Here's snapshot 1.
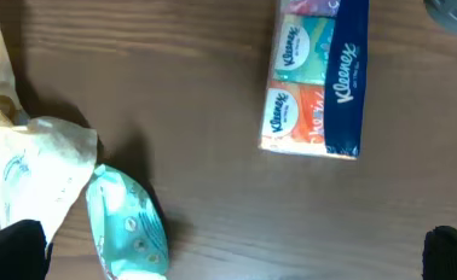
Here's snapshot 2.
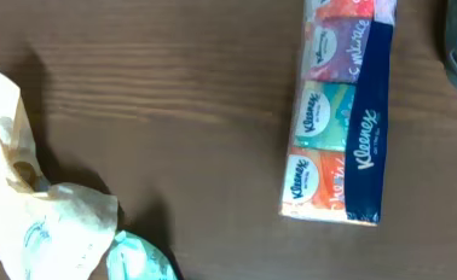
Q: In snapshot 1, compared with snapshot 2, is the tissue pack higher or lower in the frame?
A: higher
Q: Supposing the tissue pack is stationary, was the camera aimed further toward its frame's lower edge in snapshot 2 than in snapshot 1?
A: no
